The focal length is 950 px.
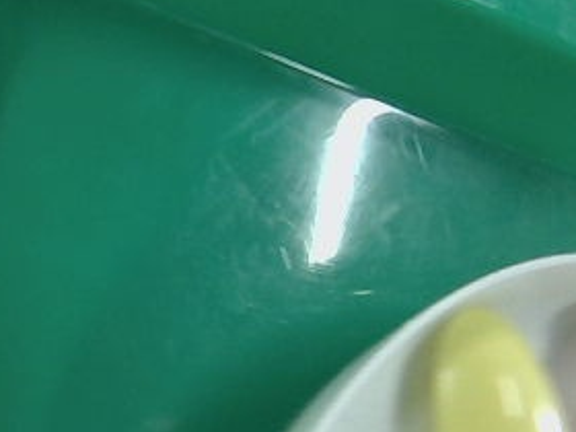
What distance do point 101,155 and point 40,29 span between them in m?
0.027

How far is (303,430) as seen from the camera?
0.187 m

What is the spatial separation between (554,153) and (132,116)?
0.106 m

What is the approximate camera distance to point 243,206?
0.201 m

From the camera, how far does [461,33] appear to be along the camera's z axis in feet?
0.680

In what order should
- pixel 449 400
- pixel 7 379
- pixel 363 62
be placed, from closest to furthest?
1. pixel 7 379
2. pixel 449 400
3. pixel 363 62

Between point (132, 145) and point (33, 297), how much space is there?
37mm

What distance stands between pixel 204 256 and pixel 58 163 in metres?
0.035

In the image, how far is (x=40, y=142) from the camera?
7.11 inches

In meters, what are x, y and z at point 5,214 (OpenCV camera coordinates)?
(-0.053, 0.000, 0.175)

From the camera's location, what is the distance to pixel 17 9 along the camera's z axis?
0.183 m

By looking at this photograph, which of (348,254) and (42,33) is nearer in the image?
(42,33)

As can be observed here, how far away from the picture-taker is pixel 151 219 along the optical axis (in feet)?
0.623

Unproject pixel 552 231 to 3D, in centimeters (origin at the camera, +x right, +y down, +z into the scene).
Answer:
(6.3, 0.4, 24.2)

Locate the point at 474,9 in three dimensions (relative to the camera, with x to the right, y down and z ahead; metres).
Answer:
(0.036, -0.041, 0.202)

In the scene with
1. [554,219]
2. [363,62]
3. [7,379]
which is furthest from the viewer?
[554,219]

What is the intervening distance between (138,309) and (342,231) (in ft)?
0.167

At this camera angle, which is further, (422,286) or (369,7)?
(422,286)

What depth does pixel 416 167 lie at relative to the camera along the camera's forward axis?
225mm

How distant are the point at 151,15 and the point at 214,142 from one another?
0.029 m

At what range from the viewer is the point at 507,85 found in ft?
0.725

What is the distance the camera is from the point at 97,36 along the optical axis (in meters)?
0.191

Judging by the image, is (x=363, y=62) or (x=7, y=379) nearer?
(x=7, y=379)
